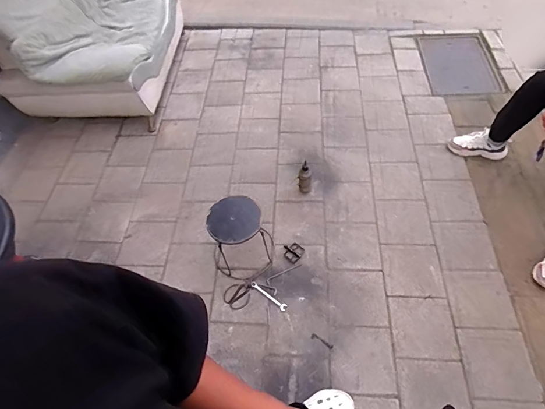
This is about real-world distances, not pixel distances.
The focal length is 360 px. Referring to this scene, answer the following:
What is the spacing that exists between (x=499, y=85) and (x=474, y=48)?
38.6 centimetres

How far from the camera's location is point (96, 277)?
12.13 inches

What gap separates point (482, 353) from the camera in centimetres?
139.0

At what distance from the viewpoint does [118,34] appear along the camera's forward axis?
207.2cm

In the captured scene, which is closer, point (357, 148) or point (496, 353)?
point (496, 353)

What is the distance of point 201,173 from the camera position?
1.974 metres

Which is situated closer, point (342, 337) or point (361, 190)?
point (342, 337)

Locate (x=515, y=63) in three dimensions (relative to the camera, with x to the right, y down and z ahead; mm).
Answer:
(1531, -886, 2289)

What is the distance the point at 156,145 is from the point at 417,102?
1.561 meters

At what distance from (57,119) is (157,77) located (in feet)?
2.111

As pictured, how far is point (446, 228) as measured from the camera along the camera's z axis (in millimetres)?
1706

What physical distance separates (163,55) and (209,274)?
1.423 m

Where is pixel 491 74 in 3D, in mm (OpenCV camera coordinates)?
(1354, -803, 2251)

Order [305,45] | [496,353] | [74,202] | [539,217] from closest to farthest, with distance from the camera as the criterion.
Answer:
[496,353]
[539,217]
[74,202]
[305,45]

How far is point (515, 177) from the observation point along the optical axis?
1.824 meters

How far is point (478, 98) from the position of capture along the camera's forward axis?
2.157m

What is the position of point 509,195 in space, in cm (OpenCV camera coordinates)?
(115.0, -4.4, 176.5)

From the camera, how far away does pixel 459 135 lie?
6.484 feet

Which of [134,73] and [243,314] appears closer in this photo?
[243,314]

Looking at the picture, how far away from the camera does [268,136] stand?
82.90 inches

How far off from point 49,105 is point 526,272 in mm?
2483

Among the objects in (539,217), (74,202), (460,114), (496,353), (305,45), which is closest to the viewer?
(496,353)

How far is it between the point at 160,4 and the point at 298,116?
1.141m
